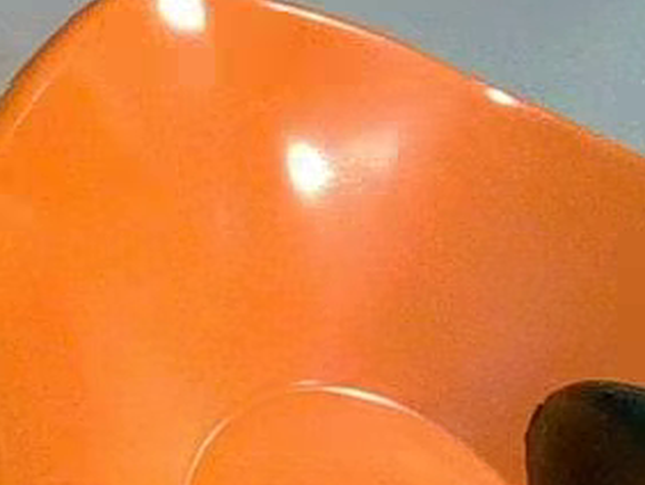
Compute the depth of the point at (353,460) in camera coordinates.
16.9 centimeters.

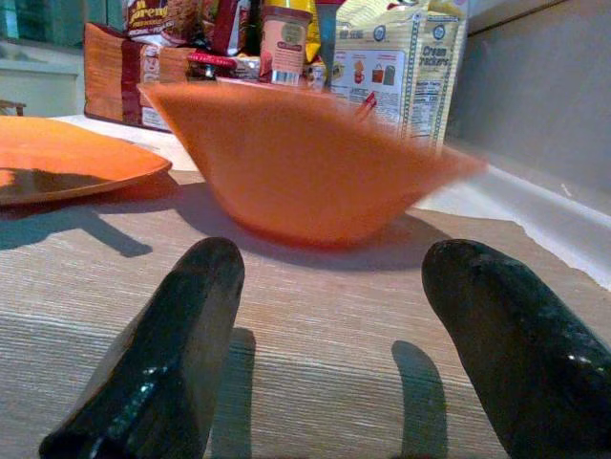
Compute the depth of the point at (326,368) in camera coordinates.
12.8 centimeters.

